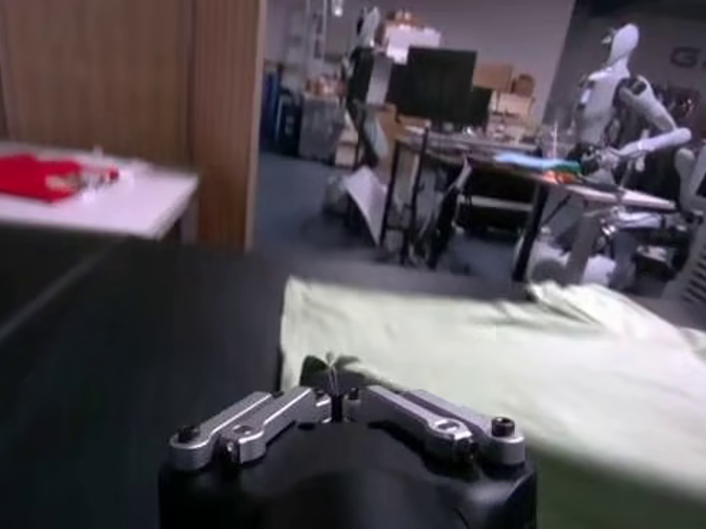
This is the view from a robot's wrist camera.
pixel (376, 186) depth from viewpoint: 363.2 cm
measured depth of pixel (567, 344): 54.4 cm
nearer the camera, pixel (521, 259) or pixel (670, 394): pixel (670, 394)
